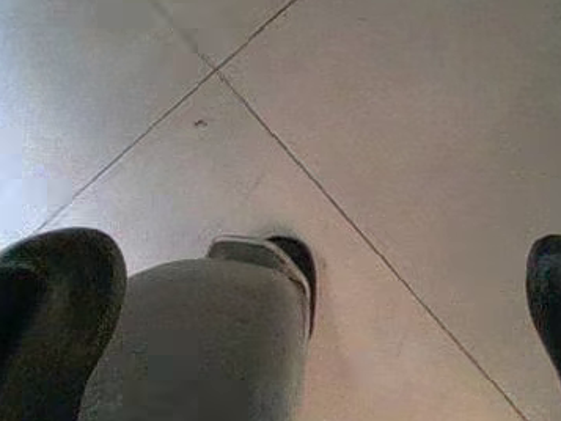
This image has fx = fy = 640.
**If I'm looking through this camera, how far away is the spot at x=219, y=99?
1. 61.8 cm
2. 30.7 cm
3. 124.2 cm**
1

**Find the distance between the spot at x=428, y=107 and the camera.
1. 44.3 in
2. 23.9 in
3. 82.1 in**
2

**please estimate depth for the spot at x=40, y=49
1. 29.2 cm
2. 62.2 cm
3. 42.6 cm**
2

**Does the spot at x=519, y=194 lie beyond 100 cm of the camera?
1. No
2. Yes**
1

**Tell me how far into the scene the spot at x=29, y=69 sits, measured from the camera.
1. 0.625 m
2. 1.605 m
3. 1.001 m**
1

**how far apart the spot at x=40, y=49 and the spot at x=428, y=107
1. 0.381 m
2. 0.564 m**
1

